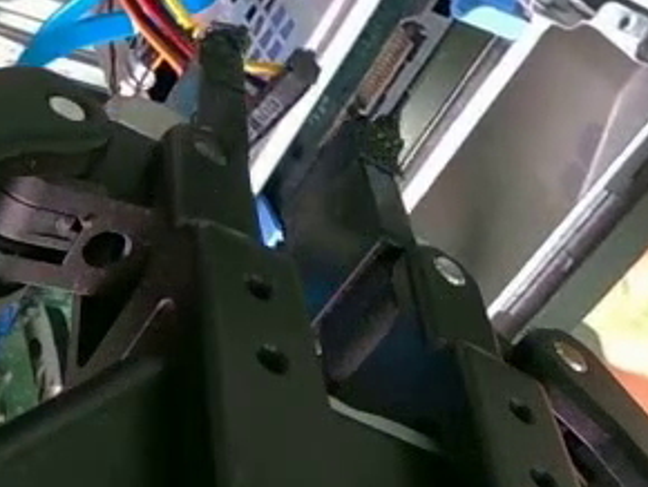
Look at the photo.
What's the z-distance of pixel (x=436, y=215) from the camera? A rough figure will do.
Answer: Pixel (x=436, y=215) sits 0.31 metres from the camera.
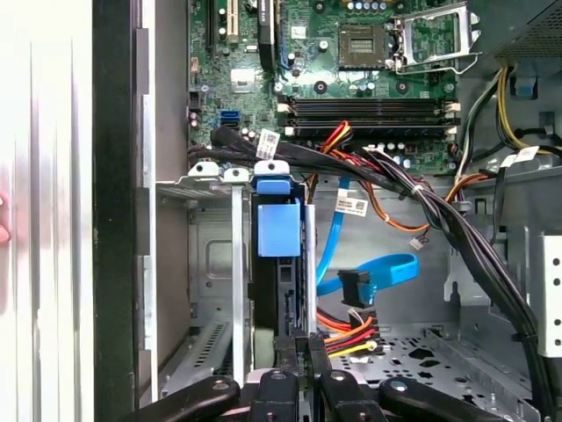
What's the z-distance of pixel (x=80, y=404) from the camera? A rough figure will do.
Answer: Pixel (x=80, y=404) sits 0.33 metres from the camera.
